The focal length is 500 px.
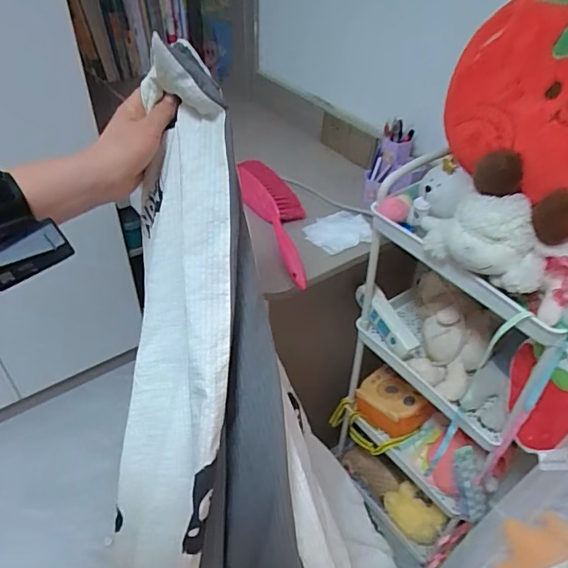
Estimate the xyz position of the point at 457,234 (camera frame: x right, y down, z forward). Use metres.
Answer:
(0.246, -0.070, 0.706)

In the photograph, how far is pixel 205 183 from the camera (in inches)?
17.81

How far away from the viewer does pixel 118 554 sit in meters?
0.529

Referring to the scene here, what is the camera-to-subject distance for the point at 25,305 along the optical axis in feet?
4.402

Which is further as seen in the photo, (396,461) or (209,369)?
(396,461)

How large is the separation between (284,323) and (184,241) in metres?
0.722

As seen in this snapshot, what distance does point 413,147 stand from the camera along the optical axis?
113.3cm

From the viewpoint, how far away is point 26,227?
16.52 inches

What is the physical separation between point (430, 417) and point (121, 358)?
98.0cm

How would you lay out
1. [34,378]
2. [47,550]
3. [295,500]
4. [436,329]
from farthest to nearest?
[34,378] → [47,550] → [436,329] → [295,500]

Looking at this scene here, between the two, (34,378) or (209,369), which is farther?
(34,378)

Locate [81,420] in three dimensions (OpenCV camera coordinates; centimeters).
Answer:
(-61.6, 41.6, 151.2)

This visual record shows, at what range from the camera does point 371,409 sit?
117.8 centimetres

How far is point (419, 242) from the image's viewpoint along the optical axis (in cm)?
78.1

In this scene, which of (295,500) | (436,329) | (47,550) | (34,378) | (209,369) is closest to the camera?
(209,369)

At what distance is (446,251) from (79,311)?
104.5cm

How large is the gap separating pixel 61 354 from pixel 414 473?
3.333ft

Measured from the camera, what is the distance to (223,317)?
17.22 inches

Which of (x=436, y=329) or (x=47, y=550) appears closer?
(x=436, y=329)

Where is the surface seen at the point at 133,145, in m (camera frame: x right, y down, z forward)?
(-0.143, -0.132, 0.481)

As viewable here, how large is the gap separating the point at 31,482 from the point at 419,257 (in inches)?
48.55

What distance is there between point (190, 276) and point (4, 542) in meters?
1.237

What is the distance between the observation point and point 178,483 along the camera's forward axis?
46.8 cm
